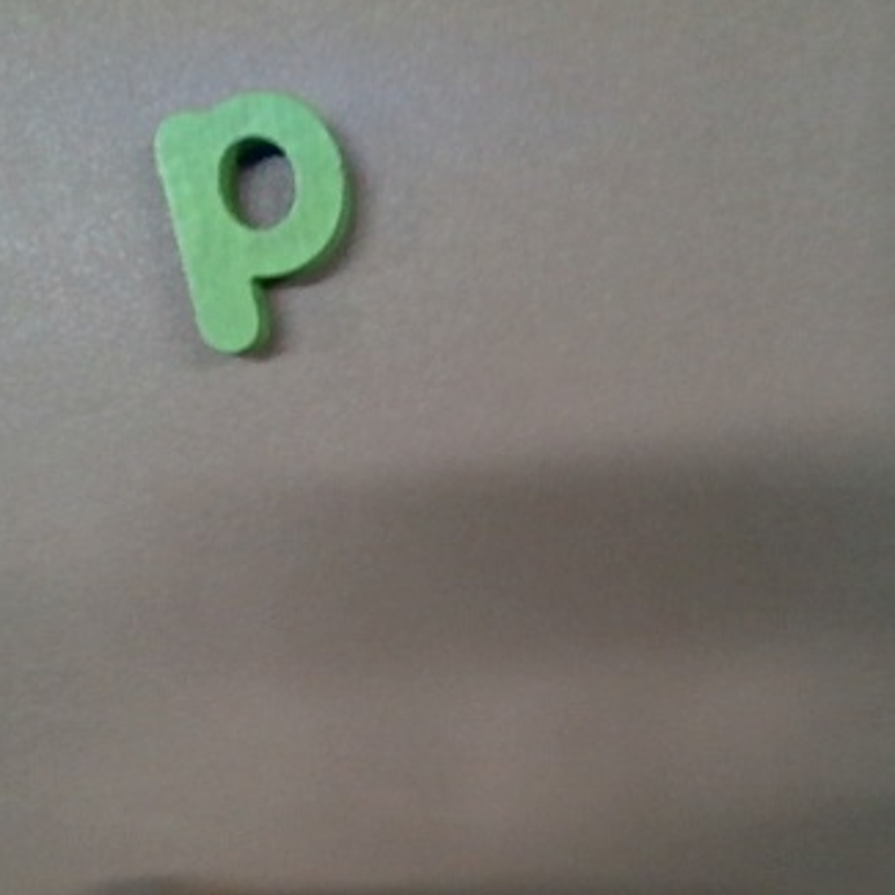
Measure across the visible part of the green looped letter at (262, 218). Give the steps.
True size ≈ 2.4 cm
Edges: (176, 240), (347, 198)
Apparent size = √((347 − 176)² + (240 − 198)²) = 176 px
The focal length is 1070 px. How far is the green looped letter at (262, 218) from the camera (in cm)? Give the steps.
Depth = focal length × true size / apparent size = 1070 × 2.4 / 176 = 14.6 cm
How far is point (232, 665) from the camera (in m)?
0.165
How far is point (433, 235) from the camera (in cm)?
15.0
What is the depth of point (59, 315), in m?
0.156
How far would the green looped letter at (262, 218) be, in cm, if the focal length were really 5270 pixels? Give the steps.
Depth = focal length × true size / apparent size = 5270 × 2.4 / 176 = 71.9 cm
